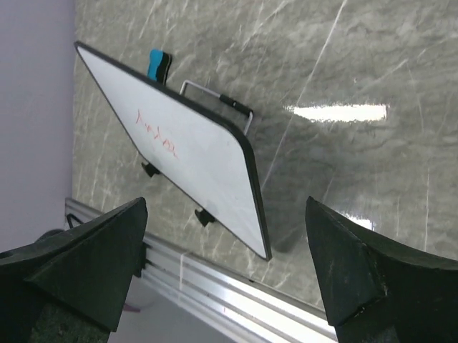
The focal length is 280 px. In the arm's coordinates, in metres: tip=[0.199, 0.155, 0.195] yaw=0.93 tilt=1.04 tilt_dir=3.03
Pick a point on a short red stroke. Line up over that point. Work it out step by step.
Short red stroke: at (167, 144)
Going straight down, the gripper lands at: (351, 183)
Offset right in the image ≈ -0.168 m
Offset up in the image ≈ 0.041 m
Image right, in the arm's axes = (cos(yaw), sin(yaw)) = (cos(0.93), sin(0.93)) = (0.598, 0.802)
Image up, in the arm's axes = (-sin(yaw), cos(yaw)) = (-0.802, 0.598)
Move = offset right × image right + offset up × image up = -0.168 × (0.598, 0.802) + 0.041 × (-0.802, 0.598) = (-0.133, -0.110) m
New position = tip + move = (0.199, 0.155) + (-0.133, -0.110) = (0.066, 0.045) m
Distance to move = √((-0.133)² + (-0.110)²) = 0.173 m
Lined up before moving (within 0.02 m)? 0.173 ≥ 0.02, so no
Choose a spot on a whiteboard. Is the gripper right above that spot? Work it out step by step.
Whiteboard: at (197, 149)
Going straight down, the gripper lands at: (351, 183)
Offset right in the image ≈ -0.091 m
Offset up in the image ≈ 0.033 m
Image right, in the arm's axes = (cos(yaw), sin(yaw)) = (cos(0.93), sin(0.93)) = (0.598, 0.802)
Image up, in the arm's axes = (-sin(yaw), cos(yaw)) = (-0.802, 0.598)
Move = offset right × image right + offset up × image up = -0.091 × (0.598, 0.802) + 0.033 × (-0.802, 0.598) = (-0.081, -0.053) m
New position = tip + move = (0.199, 0.155) + (-0.081, -0.053) = (0.118, 0.102) m
Distance to move = √((-0.081)² + (-0.053)²) = 0.097 m
Lined up (within 0.02 m)? 0.097 ≥ 0.02, so no
